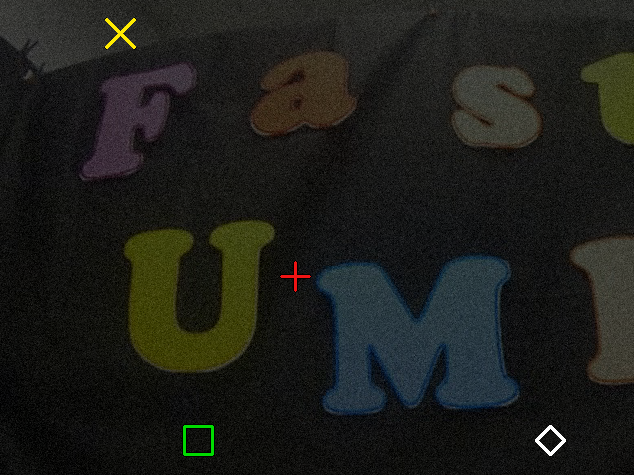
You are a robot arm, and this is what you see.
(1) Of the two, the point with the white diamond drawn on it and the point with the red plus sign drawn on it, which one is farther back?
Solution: The more distant is the point with the red plus sign drawn on it.
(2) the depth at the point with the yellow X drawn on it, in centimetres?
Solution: Maybe 239.2 cm.
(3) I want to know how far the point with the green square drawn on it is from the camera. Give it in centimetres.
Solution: About 92.9 cm.
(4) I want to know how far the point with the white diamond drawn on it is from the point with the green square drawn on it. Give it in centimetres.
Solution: I'd say 66.2 cm.
